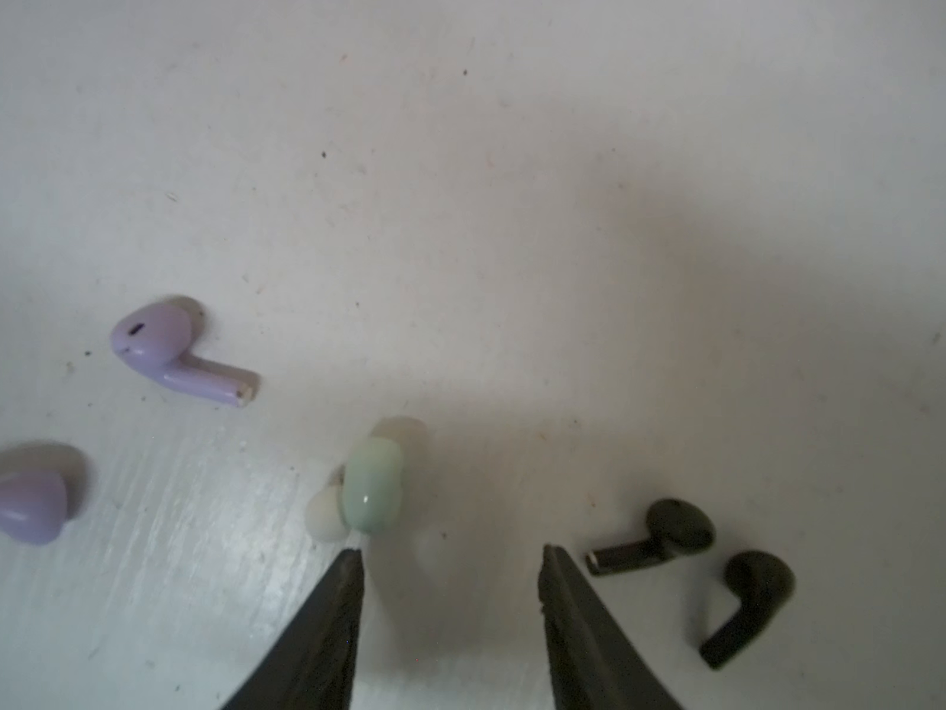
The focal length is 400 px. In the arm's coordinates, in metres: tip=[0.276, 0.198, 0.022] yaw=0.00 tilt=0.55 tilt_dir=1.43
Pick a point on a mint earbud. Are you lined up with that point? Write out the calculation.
Mint earbud: at (371, 486)
Going straight down, the gripper lands at: (444, 548)
Offset right in the picture ≈ -0.019 m
Offset up in the picture ≈ 0.018 m
Picture right, in the arm's axes = (cos(yaw), sin(yaw)) = (cos(0.00), sin(0.00)) = (1.000, 0.000)
Picture up, in the arm's axes = (-sin(yaw), cos(yaw)) = (0.000, 1.000)
Move = offset right × picture right + offset up × picture up = -0.019 × (1.000, 0.000) + 0.018 × (0.000, 1.000) = (-0.019, 0.018) m
Target = tip + move = (0.276, 0.198) + (-0.019, 0.018) = (0.257, 0.216) m
Length of the move = √((-0.019)² + 0.018²) = 0.026 m
Lined up (within 0.02 m)? 0.026 ≥ 0.02, so no
